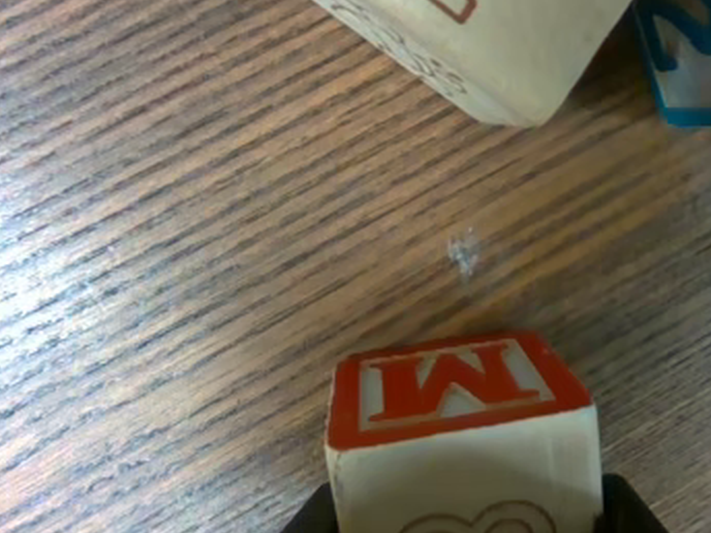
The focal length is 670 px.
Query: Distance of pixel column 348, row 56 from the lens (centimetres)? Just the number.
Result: 9.2
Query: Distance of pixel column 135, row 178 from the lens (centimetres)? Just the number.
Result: 9.5
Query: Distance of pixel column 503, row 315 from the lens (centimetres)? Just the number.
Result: 10.0
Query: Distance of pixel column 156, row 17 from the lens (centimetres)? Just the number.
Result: 9.0
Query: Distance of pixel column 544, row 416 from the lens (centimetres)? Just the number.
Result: 7.5
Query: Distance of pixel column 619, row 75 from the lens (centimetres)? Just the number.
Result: 9.3
